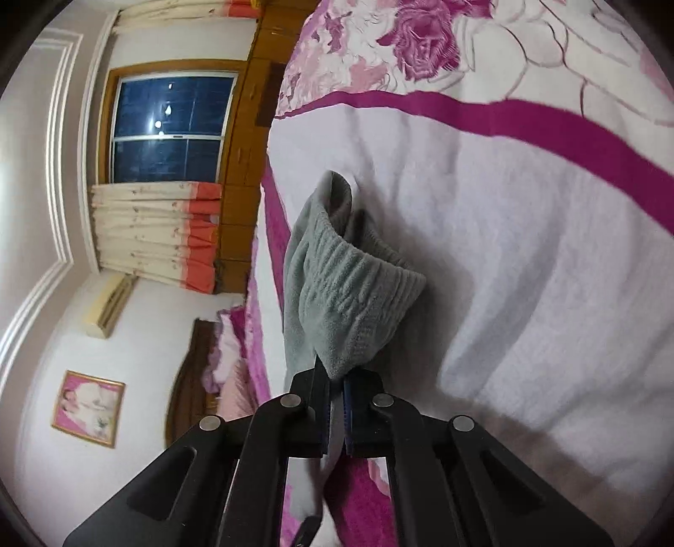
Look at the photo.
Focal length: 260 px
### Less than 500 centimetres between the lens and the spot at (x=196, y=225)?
yes

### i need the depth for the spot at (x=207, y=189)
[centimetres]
219.5

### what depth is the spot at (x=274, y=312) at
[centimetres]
57.1

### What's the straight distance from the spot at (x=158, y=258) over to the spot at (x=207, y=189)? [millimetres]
909

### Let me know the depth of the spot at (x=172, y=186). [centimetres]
206.9

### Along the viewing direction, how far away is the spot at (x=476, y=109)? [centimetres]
6.9

